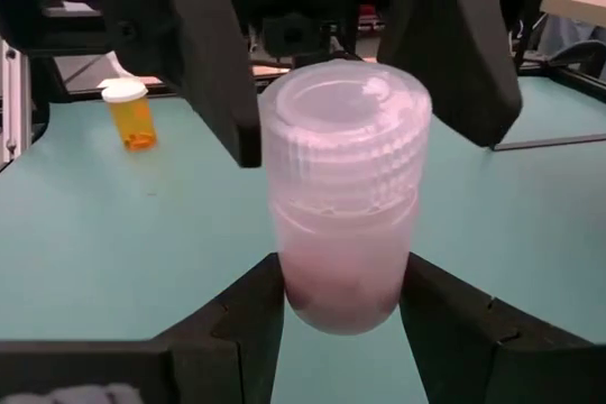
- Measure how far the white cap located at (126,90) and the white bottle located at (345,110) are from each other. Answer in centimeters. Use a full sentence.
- A string stretched from the white cap located at (126,90) to the white bottle located at (345,110) would measure 39cm.
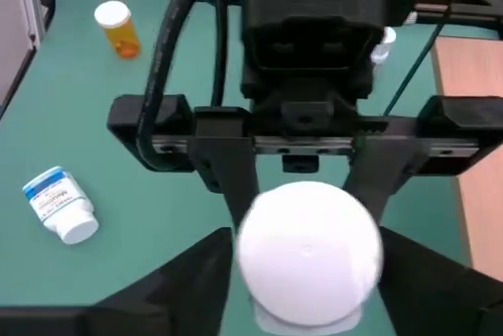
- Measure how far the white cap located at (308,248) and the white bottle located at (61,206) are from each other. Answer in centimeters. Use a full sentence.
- A string stretched from the white cap located at (308,248) to the white bottle located at (61,206) would measure 36cm.
